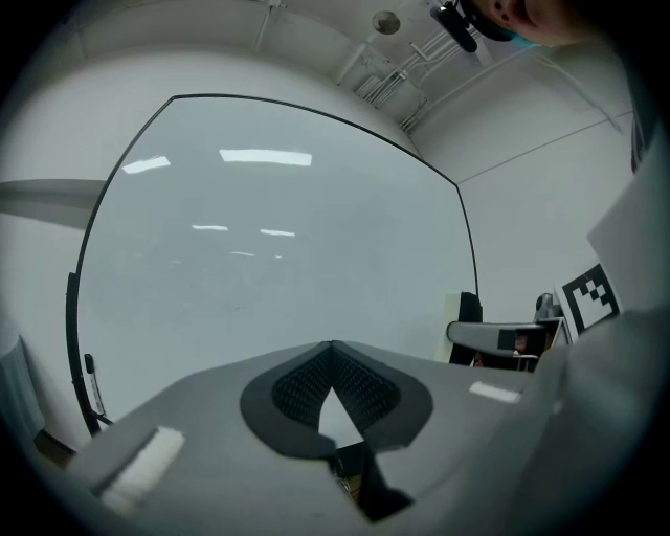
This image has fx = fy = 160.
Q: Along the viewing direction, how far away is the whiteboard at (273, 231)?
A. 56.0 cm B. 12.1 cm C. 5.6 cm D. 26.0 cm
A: D. 26.0 cm
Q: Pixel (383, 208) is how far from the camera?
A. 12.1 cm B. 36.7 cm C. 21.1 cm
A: B. 36.7 cm
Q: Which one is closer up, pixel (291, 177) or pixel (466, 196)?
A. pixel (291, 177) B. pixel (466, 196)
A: A. pixel (291, 177)
